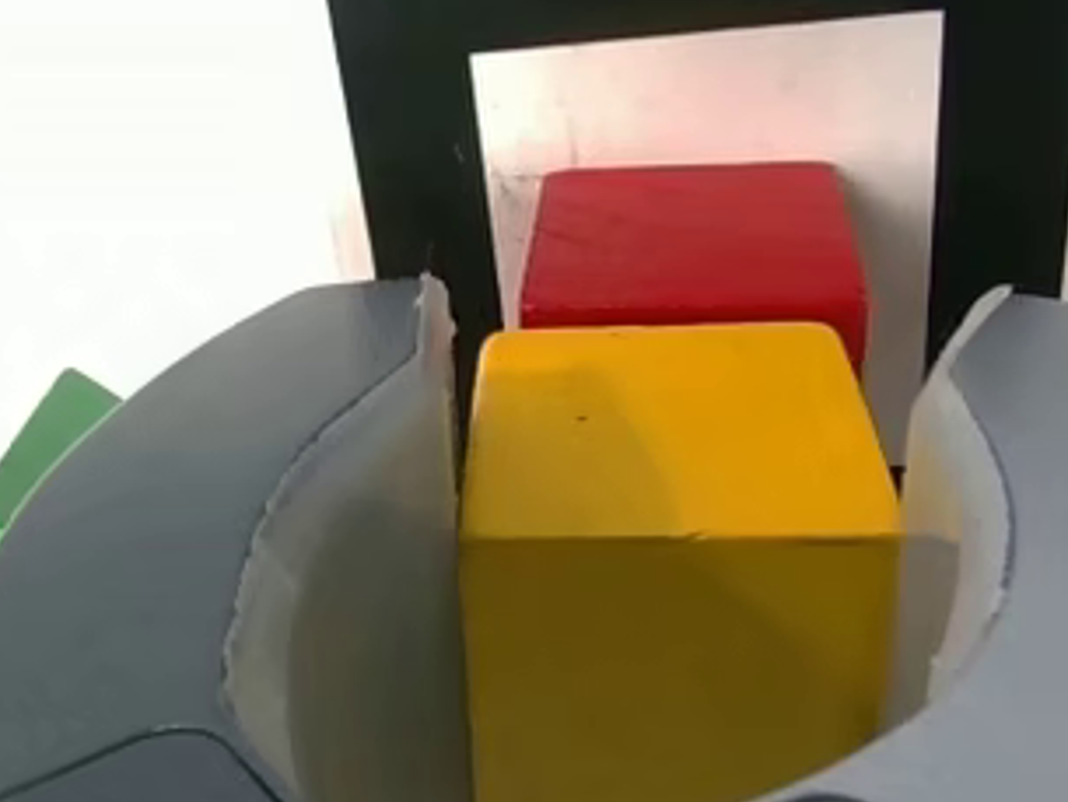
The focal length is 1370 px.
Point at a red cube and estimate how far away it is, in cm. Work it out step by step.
Pixel: (642, 243)
Endpoints: (537, 227), (863, 269)
Span in pixels = √((863 - 537)² + (269 - 227)²) = 329 px
Real span ≈ 4.1 cm
Distance = focal length × real span / span in pixels = 1370 × 4.1 / 329 = 17.1 cm
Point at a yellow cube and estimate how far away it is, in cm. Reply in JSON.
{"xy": [681, 530], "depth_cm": 12.0}
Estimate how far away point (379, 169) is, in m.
0.194
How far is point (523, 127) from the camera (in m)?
0.188
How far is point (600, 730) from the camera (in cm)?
12.7
